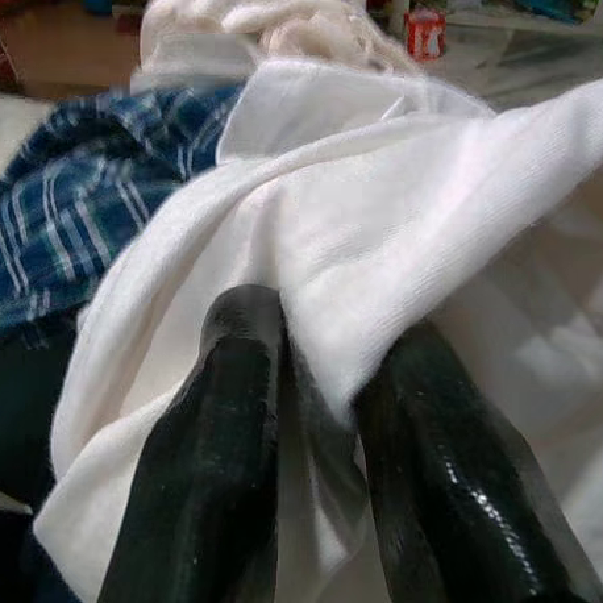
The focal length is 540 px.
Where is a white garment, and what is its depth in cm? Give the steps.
Position in the image: (291, 20)
Endpoints: (139, 34), (372, 21)
Span in the image = √((372 - 139)² + (34 - 21)²) = 233 px
Real span ≈ 12.6 cm
Depth = focal length × real span / span in the image = 540 × 12.6 / 233 = 29.2 cm
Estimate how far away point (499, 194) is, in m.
0.077
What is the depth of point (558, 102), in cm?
8.4
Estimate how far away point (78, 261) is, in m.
0.171
